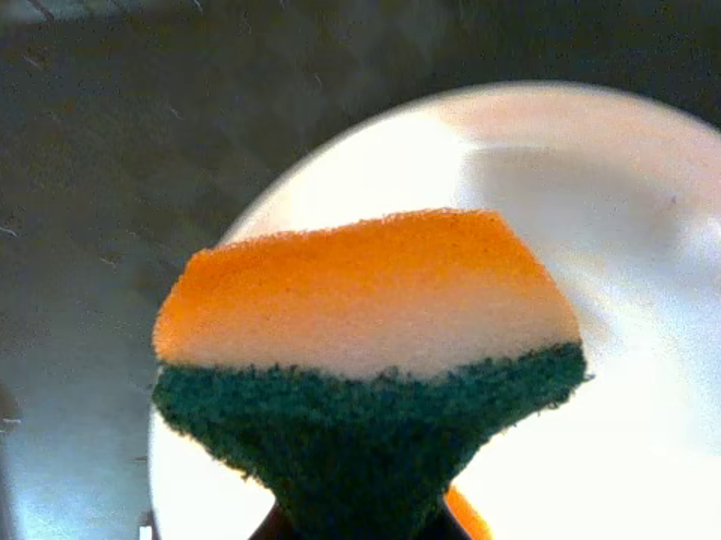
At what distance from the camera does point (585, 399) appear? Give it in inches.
5.8 inches
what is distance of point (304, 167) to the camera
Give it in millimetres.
138 millimetres
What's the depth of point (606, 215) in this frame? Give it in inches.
5.6 inches
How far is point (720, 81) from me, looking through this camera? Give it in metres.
0.139 metres
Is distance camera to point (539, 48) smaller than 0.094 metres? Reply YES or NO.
NO
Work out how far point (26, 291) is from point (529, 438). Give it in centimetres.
15.5 centimetres
